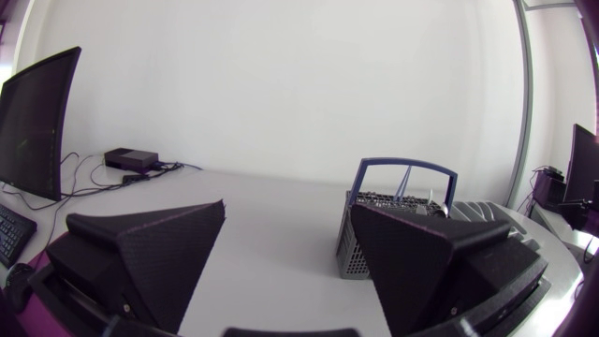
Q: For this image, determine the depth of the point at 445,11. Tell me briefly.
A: The depth is 63.6 centimetres.
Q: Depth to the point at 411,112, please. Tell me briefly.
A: 75.9 centimetres from the camera.
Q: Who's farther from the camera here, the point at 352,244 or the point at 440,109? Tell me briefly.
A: The point at 440,109 is further away.
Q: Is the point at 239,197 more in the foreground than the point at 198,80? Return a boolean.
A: True
